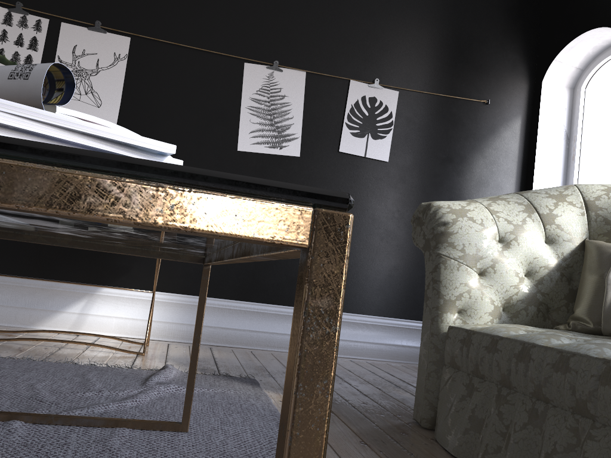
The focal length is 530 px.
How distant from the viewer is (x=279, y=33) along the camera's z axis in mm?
3960

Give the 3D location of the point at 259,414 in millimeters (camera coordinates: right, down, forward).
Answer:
(-169, 650, 1962)

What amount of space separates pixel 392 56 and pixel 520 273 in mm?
2542

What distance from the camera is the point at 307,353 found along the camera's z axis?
0.29m

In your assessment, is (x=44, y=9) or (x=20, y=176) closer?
(x=20, y=176)

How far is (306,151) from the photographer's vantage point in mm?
3965

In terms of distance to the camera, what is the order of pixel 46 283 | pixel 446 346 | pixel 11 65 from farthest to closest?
pixel 46 283, pixel 446 346, pixel 11 65

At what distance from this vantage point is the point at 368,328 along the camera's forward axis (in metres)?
3.98

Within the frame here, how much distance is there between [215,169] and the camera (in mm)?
3799

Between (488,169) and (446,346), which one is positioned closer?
(446,346)

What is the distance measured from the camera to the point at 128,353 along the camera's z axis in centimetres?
298

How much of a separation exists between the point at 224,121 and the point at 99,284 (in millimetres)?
1434

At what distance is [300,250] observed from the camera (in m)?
0.32

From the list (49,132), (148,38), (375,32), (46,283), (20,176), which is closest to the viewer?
(20,176)

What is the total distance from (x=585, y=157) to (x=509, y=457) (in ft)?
11.3

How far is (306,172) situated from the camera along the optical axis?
3.95m

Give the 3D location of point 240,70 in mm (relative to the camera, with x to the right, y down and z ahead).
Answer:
(-479, -1238, 3877)

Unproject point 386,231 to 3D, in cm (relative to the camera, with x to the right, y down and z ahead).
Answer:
(62, -7, 407)

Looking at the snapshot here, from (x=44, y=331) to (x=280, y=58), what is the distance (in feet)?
8.13

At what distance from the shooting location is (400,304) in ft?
13.4

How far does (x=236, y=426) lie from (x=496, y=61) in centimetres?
380

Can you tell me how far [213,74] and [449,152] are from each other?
1922 mm

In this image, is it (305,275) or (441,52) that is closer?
(305,275)
